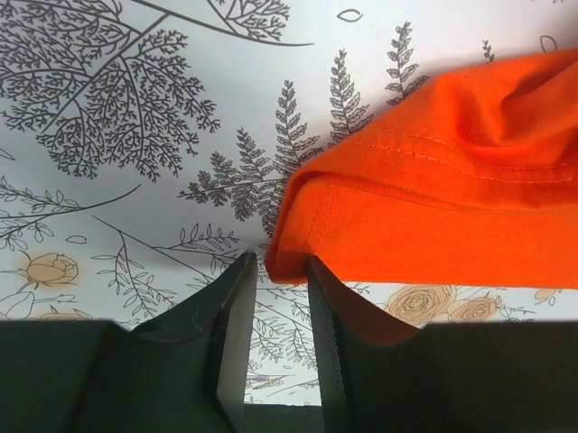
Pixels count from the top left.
Find the distance between pixel 88,87 and the camera. Answer in cm. A rough figure will do. Just the number.
=> 10
What's the camera depth reading for pixel 308,117 in cm? A rough figure will do. Just the number.
=> 12
is pixel 125,267 closer than 6.3cm to the camera
=> no
What's the distance from my viewpoint to pixel 135,271 in cm? A rough figure will do. Just the number.
=> 15
Where along the depth axis is pixel 239,394, counting from the camera in cm? A rough figure will do. Just the number.
=> 10
What's the range from the camera to pixel 541,189 in cm? A rough figure will do. Just the number.
=> 13
